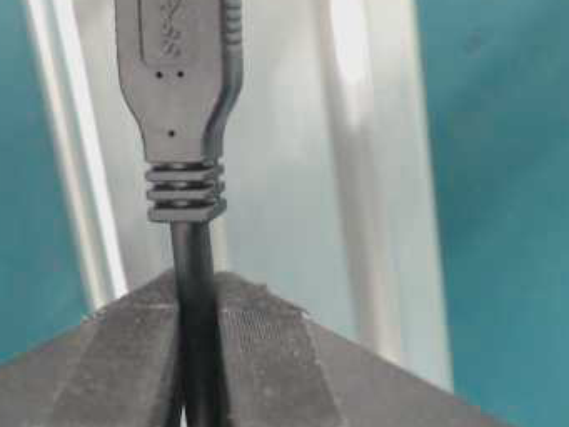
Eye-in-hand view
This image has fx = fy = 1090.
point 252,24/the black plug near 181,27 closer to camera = the black plug near 181,27
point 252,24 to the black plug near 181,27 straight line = 2.4 inches
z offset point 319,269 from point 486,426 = 3.9 inches
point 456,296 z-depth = 9.0 inches
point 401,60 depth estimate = 7.6 inches
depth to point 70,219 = 7.5 inches
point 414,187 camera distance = 7.7 inches
